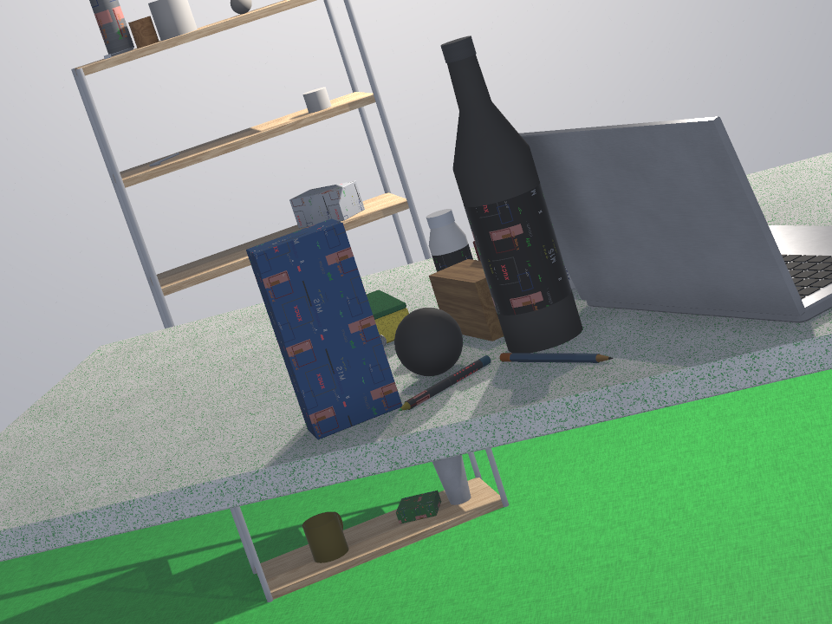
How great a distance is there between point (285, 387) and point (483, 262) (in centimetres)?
28.4

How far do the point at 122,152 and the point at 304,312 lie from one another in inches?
136.27

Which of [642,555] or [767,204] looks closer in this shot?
[767,204]

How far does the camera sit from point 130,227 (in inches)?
124.42

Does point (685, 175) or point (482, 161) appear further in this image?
point (482, 161)

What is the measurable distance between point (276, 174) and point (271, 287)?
3516mm

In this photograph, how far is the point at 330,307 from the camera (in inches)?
55.47

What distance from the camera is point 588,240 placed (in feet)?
4.932

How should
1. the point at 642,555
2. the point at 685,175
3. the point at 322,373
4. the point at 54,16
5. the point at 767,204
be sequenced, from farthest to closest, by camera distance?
the point at 54,16 → the point at 642,555 → the point at 767,204 → the point at 322,373 → the point at 685,175

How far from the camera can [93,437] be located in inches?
66.30

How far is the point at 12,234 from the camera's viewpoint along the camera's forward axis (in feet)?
15.385

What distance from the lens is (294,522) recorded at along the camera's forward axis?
11.744ft

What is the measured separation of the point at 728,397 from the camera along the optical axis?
3.492 m

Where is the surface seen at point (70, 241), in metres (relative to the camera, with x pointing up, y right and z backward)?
(0.216, -1.056, -4.737)

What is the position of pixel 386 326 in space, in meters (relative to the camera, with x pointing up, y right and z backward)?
(-0.015, -0.031, -1.678)

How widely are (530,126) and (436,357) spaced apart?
12.012 ft

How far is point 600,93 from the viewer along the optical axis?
5.105m
